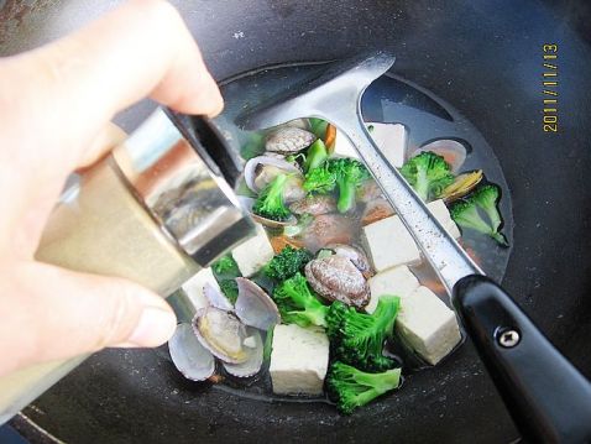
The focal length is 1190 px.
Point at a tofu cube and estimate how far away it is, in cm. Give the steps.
Pixel: (399, 239)
Edge pixels: (369, 252), (450, 217)
Span in the image = √((450 - 369)² + (252 - 217)²) = 88 px
Physical span ≈ 4.2 cm
Depth = focal length × physical span / span in the image = 1190 × 4.2 / 88 = 56.8 cm
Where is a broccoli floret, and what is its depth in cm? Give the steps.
Pixel: (357, 386)
Edge pixels: (328, 388), (399, 381)
Span in the image = √((399 - 328)² + (388 - 381)²) = 71 px
Physical span ≈ 3.2 cm
Depth = focal length × physical span / span in the image = 1190 × 3.2 / 71 = 53.6 cm
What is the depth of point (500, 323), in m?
0.435
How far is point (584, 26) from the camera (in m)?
0.582
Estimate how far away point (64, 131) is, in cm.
39.0
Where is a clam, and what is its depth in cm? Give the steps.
Pixel: (338, 280)
Edge pixels: (307, 264), (369, 297)
Span in the image = √((369 - 307)² + (297 - 264)²) = 70 px
Physical span ≈ 3.2 cm
Depth = focal length × physical span / span in the image = 1190 × 3.2 / 70 = 54.4 cm
